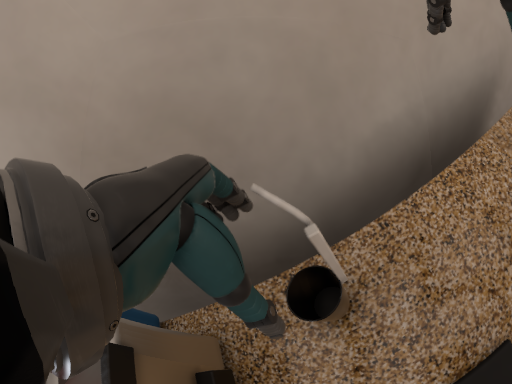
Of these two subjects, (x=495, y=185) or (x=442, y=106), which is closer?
(x=495, y=185)

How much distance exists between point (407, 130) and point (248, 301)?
0.748 metres

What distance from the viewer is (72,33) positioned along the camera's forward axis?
23.3cm

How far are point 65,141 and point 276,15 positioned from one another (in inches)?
20.03

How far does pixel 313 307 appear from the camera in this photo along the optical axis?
0.341 meters

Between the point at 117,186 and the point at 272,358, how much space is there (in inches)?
16.11

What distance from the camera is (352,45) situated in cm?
38.9

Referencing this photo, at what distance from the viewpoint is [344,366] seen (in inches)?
10.42

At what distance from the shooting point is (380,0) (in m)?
0.315

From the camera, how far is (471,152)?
328 mm

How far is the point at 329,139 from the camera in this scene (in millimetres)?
553

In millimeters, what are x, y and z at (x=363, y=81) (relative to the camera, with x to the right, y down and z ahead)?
(261, -268, 456)

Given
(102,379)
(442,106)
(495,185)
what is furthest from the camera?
(442,106)

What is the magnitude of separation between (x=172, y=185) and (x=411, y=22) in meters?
0.661

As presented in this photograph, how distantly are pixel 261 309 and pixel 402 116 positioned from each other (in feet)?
2.270

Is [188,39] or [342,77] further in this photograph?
[342,77]

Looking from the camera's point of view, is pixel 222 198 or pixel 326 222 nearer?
pixel 222 198

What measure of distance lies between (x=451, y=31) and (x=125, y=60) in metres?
0.875

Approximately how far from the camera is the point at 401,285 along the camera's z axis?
0.973 feet

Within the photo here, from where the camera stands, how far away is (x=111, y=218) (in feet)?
0.178

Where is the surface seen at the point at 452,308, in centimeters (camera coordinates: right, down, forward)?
(31.2, 18.5, 22.4)

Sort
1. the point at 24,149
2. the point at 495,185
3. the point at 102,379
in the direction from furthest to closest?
the point at 24,149
the point at 495,185
the point at 102,379

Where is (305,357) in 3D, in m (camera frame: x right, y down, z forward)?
(0.085, 0.283, 0.304)
